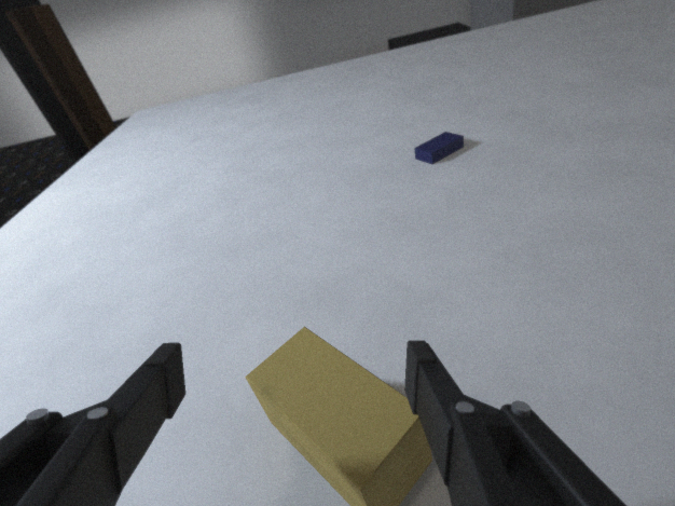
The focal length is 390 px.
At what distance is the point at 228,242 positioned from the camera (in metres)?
0.373

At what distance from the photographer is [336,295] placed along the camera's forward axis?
28.4cm

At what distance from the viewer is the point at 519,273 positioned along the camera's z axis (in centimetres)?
26.4

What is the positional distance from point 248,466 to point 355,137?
1.363 ft

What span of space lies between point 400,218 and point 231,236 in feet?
0.532

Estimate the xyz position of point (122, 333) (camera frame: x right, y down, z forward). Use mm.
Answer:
(-164, 62, 299)

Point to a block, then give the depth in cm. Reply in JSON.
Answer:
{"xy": [343, 421], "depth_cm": 16.0}

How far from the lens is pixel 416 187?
1.254 ft

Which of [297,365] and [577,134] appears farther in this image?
[577,134]

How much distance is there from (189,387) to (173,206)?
27.7 centimetres

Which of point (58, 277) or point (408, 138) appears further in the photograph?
point (408, 138)

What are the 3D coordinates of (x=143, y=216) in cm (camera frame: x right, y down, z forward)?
(-22.5, -4.3, 45.8)

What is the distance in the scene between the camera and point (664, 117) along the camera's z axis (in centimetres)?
39.1

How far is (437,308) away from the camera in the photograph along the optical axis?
255 millimetres

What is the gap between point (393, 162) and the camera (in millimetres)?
435

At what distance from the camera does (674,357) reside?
19.8 centimetres

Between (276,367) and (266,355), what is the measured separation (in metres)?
0.067
